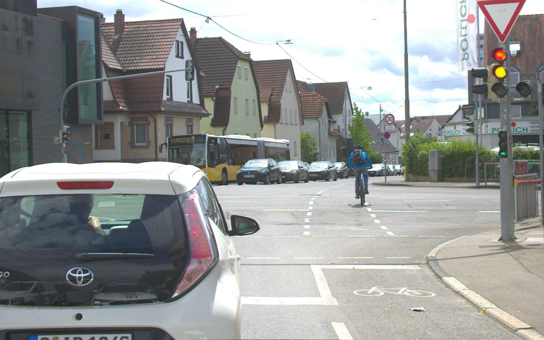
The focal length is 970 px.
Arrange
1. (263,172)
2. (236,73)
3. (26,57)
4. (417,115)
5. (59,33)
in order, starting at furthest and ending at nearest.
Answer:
(236,73) > (417,115) > (263,172) > (59,33) > (26,57)

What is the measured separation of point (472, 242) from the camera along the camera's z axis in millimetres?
16648

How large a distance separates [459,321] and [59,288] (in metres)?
5.25

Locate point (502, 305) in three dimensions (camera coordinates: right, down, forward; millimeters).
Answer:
(2341, 1391, 9782)

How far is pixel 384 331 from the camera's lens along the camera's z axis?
8.51 metres

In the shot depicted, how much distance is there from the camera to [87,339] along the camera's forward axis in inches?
187

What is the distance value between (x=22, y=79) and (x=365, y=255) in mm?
33608

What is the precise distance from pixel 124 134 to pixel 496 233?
44.7 metres

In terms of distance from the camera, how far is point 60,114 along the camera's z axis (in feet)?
163

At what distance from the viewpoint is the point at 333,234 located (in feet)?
62.3

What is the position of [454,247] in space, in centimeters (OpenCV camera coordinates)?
(297, 130, 1566)

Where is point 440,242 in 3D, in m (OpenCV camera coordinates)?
(3.05, 1.35, 17.43)

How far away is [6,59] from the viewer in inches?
1744

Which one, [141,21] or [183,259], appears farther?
[141,21]

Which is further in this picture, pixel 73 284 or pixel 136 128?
pixel 136 128

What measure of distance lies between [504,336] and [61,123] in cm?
4342

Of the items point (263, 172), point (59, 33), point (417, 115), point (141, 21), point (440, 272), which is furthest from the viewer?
point (141, 21)

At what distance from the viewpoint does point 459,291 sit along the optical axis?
435 inches

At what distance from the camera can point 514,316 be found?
9.25 meters

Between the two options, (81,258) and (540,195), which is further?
(540,195)

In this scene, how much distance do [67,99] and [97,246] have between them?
1815 inches

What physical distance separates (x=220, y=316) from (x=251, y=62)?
74.8 metres

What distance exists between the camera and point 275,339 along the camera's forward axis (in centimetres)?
815
